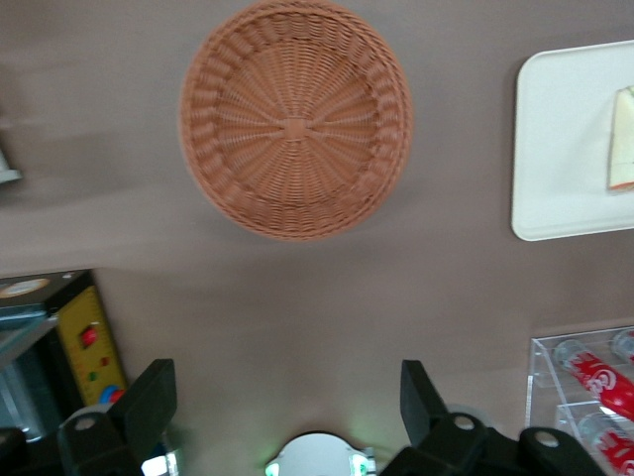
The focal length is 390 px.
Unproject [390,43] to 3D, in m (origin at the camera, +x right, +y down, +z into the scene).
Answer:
(0.093, -0.263, 0.503)

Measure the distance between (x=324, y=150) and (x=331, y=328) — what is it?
0.287 metres

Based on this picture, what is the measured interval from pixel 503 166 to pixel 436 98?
0.466ft

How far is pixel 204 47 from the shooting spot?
44.9 cm

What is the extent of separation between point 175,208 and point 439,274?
41.5 centimetres

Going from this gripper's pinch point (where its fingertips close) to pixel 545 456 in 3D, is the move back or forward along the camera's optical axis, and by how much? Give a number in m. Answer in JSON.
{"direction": "back", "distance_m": 0.074}

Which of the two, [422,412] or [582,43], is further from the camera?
[582,43]

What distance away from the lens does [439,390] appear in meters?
0.678

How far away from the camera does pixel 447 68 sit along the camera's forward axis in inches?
20.28

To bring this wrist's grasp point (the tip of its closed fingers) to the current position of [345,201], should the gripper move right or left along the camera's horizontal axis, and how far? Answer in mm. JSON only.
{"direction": "right", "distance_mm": 48}

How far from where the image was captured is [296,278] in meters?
0.603

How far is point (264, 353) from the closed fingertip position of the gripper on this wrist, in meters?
0.504

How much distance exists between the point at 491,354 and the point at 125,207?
2.091 feet

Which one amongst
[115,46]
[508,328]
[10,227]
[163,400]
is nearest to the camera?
[163,400]

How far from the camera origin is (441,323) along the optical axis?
63.7 cm

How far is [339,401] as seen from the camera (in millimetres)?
679

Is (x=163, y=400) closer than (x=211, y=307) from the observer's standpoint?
Yes

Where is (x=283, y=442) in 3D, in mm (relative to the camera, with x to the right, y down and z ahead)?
(-66, 367, 704)

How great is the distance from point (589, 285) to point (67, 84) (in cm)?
83.1

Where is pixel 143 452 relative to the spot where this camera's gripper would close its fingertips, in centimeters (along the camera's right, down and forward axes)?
(-4.3, 1.3, -4.4)

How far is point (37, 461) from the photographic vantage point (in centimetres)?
9.8

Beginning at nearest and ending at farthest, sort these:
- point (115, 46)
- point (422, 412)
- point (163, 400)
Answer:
point (422, 412)
point (163, 400)
point (115, 46)

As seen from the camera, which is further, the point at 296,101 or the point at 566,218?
the point at 566,218

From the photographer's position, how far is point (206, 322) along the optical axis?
0.622 meters

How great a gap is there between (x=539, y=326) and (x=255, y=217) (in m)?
0.506

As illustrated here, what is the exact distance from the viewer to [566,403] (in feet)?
2.196

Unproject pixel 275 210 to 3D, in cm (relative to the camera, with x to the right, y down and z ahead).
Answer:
(-6.2, -4.6, 54.6)
